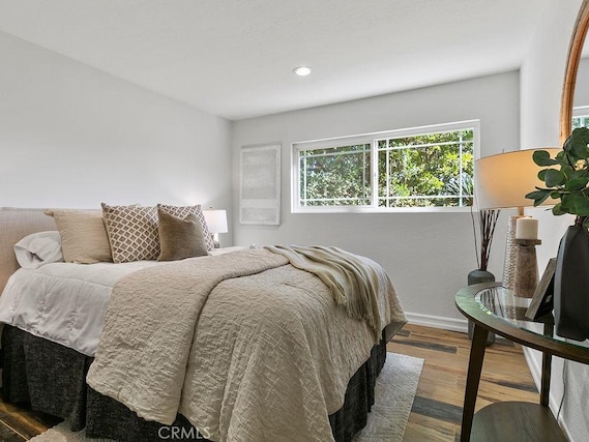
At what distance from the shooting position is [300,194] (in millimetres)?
4221

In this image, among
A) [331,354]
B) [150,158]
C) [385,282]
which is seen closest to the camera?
[331,354]

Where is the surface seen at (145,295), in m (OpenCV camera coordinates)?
(-0.65, 0.33, 1.46)

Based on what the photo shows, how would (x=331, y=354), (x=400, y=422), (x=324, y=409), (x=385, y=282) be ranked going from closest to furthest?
(x=324, y=409), (x=331, y=354), (x=400, y=422), (x=385, y=282)

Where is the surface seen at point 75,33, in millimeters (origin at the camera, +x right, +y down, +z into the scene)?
(-1523, -1299, 2294)

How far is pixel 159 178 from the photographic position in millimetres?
3477

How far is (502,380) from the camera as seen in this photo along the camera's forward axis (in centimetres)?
229

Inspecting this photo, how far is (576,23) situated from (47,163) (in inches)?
130

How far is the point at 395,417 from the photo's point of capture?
1837 mm

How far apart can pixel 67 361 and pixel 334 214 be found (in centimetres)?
281

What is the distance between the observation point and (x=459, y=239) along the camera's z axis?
10.7 feet

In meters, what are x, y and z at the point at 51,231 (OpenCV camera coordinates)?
(-1.71, 0.07, 2.31)

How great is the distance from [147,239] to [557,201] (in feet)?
7.86

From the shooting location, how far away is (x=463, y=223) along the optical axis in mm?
3250

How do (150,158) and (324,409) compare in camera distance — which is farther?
(150,158)

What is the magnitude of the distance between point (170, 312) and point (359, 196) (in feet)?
9.33

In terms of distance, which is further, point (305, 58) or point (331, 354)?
point (305, 58)

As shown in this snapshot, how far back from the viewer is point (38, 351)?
1.81 metres

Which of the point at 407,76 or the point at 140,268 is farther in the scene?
the point at 407,76

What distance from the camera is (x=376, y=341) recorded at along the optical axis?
6.06 ft

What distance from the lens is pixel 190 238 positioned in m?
2.36

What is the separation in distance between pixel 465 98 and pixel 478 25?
101 centimetres

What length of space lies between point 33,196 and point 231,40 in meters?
1.85
